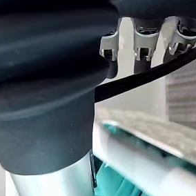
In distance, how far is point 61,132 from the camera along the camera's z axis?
0.051m

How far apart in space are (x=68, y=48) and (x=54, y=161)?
0.028 meters

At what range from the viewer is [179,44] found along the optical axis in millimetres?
145

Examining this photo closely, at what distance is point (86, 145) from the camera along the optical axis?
0.187 feet

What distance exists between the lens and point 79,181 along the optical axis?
0.057m

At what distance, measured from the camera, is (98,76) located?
53mm

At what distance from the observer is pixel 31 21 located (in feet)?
0.137

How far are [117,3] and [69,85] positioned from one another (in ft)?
0.100

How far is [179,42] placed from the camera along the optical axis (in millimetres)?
143

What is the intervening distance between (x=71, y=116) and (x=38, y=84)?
0.038 feet

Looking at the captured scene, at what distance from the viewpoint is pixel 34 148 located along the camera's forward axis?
0.164ft

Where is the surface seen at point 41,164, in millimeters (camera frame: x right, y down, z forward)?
(-14, 17, 52)

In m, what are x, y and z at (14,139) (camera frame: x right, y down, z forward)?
(-0.019, 0.010, 0.049)

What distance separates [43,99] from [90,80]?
0.041 ft

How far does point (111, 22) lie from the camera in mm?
53

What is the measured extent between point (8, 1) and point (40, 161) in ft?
0.115

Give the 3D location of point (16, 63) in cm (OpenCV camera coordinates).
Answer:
(-1.6, -0.7, 4.3)
